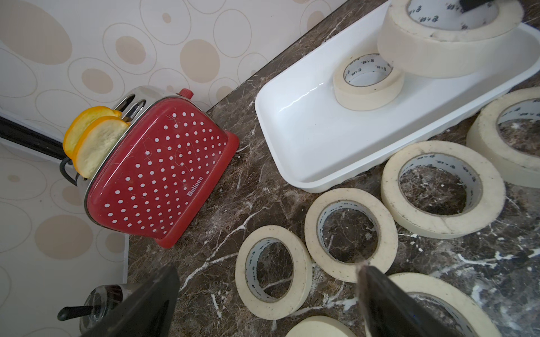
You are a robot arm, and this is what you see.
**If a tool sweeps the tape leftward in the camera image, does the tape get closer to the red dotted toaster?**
yes

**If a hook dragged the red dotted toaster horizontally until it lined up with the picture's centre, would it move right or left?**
right

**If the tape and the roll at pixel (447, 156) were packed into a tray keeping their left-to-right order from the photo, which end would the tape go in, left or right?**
left

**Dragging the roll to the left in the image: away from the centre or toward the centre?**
toward the centre

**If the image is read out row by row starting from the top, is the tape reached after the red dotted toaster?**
yes

